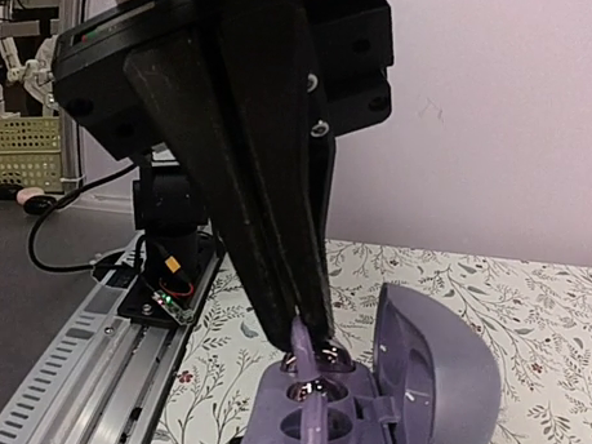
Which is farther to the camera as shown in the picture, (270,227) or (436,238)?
(436,238)

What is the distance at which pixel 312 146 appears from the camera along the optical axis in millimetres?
135

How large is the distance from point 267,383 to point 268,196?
0.040 metres

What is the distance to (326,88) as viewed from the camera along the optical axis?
5.57 inches

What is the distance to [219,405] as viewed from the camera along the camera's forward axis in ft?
1.126

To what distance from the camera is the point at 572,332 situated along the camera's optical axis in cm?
47.2

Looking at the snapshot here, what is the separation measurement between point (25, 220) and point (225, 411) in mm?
483

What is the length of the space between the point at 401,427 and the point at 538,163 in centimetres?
70.9

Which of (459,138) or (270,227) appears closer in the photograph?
(270,227)

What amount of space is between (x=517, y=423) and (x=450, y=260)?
0.320 meters

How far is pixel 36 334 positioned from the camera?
38.4 centimetres

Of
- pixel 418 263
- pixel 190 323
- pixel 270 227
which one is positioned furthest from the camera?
pixel 418 263

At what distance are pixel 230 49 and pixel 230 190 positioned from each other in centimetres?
3.3

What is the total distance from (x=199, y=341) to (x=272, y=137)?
0.364 meters

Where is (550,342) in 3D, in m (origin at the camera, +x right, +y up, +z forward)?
(0.304, -0.144, 0.453)

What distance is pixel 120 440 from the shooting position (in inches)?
11.59

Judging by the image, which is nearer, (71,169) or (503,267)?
(503,267)

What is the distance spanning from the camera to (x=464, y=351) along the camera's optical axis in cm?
6.7

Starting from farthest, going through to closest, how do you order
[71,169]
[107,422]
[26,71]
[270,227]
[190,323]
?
[26,71], [71,169], [190,323], [107,422], [270,227]

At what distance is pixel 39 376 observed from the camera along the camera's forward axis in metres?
0.335

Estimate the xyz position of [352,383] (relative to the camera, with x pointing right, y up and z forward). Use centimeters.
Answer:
(1.2, -3.4, 8.7)

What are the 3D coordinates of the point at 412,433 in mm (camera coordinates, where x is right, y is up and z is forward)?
(18, -34, 63)

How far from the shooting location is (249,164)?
0.311ft
